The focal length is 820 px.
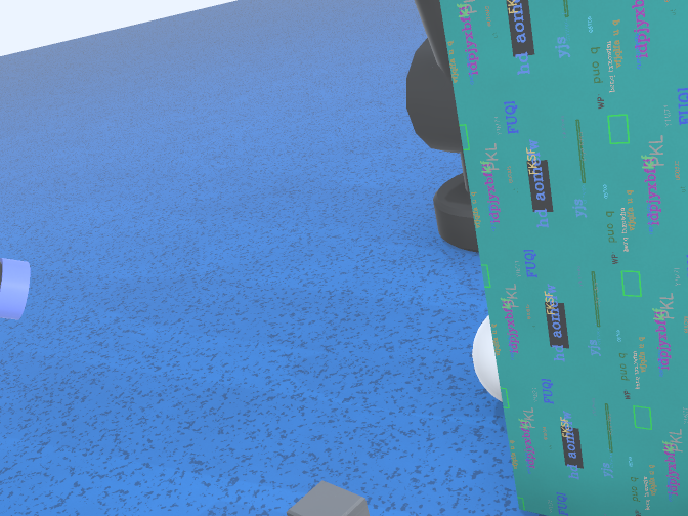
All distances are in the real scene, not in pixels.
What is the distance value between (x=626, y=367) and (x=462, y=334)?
22.0 centimetres

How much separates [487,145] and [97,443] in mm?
319

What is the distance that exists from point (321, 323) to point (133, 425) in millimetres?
152

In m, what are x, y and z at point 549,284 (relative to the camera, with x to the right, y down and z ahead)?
(0.078, 0.010, 0.313)

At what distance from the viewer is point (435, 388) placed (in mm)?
477

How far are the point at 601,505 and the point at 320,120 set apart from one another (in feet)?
3.043

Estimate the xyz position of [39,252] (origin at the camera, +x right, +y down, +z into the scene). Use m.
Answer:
(-0.335, -0.006, 0.889)

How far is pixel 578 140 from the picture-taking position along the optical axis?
0.284m

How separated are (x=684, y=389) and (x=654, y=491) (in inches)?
2.02

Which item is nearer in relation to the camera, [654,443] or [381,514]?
[654,443]

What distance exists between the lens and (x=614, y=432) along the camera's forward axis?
12.86 inches

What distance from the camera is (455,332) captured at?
534mm

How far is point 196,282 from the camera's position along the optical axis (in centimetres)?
71.0

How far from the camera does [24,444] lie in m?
0.511

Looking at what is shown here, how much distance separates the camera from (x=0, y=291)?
0.393 meters

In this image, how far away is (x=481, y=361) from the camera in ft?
1.394

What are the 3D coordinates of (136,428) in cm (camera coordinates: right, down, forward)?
(-12.8, 10.5, 50.2)

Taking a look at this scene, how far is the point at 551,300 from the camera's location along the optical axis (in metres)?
0.316

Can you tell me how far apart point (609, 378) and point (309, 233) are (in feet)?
1.546
